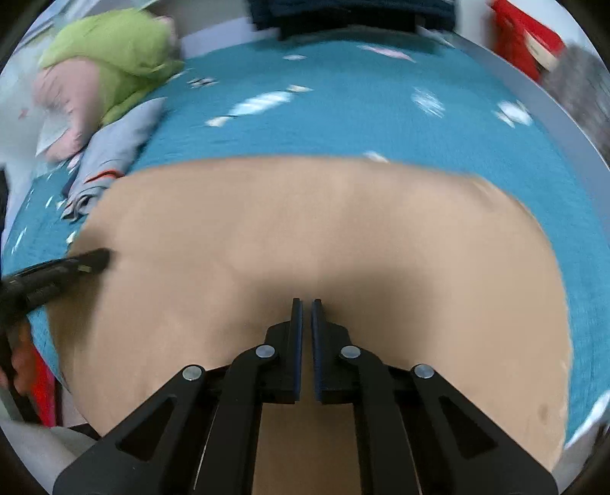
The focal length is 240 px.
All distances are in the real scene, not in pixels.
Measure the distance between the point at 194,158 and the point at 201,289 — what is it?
21.7cm

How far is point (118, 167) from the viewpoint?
287mm

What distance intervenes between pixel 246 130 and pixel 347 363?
12.33 inches

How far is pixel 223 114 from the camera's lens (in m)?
0.332

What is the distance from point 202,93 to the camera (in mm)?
414

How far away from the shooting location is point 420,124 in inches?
9.92

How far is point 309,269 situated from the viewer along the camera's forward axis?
0.141 meters

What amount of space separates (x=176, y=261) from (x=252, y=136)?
0.662 ft

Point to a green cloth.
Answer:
(114, 50)

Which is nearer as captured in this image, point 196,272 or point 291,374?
point 291,374

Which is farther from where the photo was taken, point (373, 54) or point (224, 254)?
point (373, 54)

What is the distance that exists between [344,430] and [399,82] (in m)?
0.484

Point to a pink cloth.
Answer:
(64, 102)

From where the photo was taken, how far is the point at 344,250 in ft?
0.473

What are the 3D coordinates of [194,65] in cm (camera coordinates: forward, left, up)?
(62.6, 42.8, 70.4)

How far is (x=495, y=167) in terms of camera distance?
202 millimetres

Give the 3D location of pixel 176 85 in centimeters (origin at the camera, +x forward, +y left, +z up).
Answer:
(52.4, 40.5, 51.2)

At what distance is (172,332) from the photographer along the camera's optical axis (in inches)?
5.14

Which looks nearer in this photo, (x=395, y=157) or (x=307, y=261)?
(x=307, y=261)
